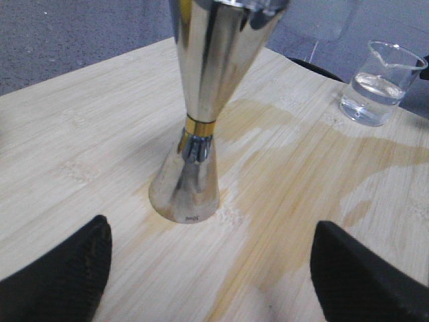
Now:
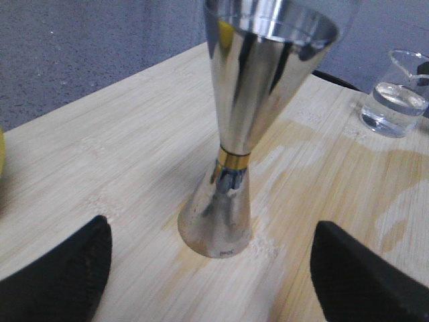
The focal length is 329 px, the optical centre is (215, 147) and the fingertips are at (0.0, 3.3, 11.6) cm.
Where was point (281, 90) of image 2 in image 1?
[238, 59]
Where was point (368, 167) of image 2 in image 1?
[341, 151]
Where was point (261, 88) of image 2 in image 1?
[221, 56]
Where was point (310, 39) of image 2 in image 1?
[263, 6]
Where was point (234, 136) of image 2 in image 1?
[199, 104]
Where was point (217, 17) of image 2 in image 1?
out of view
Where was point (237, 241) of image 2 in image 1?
[204, 209]
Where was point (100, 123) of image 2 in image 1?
[82, 97]
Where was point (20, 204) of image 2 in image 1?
out of view
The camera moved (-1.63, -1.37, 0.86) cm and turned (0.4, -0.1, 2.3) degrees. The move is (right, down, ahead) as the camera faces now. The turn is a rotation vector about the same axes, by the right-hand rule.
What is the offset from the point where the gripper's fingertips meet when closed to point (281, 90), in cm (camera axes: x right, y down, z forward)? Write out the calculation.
Match in image 1: (238, 59)
Lens distortion: small
Corrected for the turn = (238, 59) rotated by (-0.4, 0.1, -2.3) degrees = (235, 61)
Disparity in x = 235 - 281 = -46 px
Pixels from centre = 235 - 215 = 20 px
Depth = (focal length × move right - pixels from centre × move ahead) / disparity = (329 × (-1.63) - 20 × 0.86) / (-46) = (-536.27 - 17.2) / (-46) = -553.47 / (-46) = 12.0 cm
Right of the camera = (x - centre x) × depth / focal length = (281 - 215) × 12.0 / 329 = 2.4 cm
Down from the camera = (y - centre y) × depth / focal length = (90 - 147) × 12.0 / 329 = -2.1 cm
Offset = (right, down, depth) - fingertips = (2.4, -2.1, 12.0) - (0.0, 3.3, 11.6) = (2.4, -5.4, 0.4) cm
Is that point where the fingertips would close? no
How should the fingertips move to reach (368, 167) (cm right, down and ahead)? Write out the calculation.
Match in image 1: (341, 151)
Lens distortion: small
Corrected for the turn = (341, 151) rotated by (-0.4, 0.1, -2.3) degrees = (342, 148)
Disparity in x = 342 - 368 = -26 px
Pixels from centre = 342 - 215 = 127 px
Depth = (focal length × move right - pixels from centre × move ahead) / disparity = (329 × (-1.63) - 127 × 0.86) / (-26) = (-536.27 - 109.22) / (-26) = -645.49 / (-26) = 24.8 cm
Right of the camera = (x - centre x) × depth / focal length = (368 - 215) × 24.8 / 329 = 11.5 cm
Down from the camera = (y - centre y) × depth / focal length = (167 - 147) × 24.8 / 329 = 1.5 cm
Offset = (right, down, depth) - fingertips = (11.5, 1.5, 24.8) - (0.0, 3.3, 11.6) = (11.5, -1.8, 13.2) cm
Is that point where the fingertips would close? no
